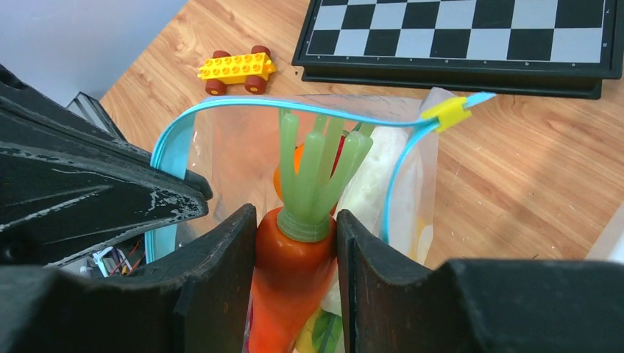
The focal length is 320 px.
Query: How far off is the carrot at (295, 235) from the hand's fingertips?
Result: Roughly 25mm.
